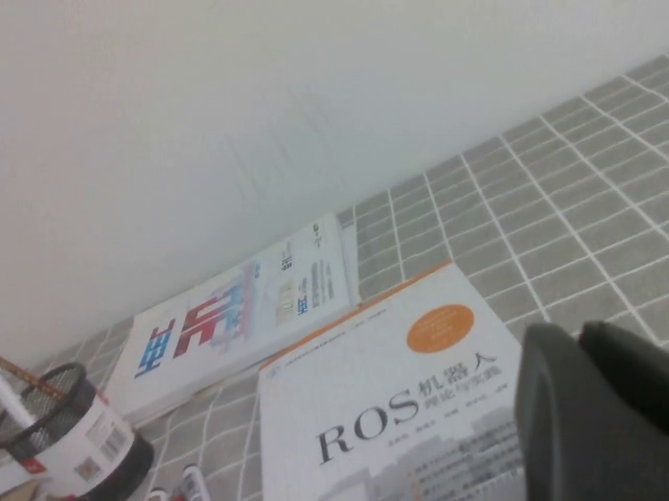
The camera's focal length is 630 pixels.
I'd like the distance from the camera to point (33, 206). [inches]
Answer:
Approx. 31 inches
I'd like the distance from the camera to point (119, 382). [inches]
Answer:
Approx. 26 inches
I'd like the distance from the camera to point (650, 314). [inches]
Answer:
Approx. 15 inches
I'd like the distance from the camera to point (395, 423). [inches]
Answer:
Approx. 15 inches
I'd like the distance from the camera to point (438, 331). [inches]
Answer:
Approx. 17 inches
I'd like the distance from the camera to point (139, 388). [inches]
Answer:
Approx. 25 inches
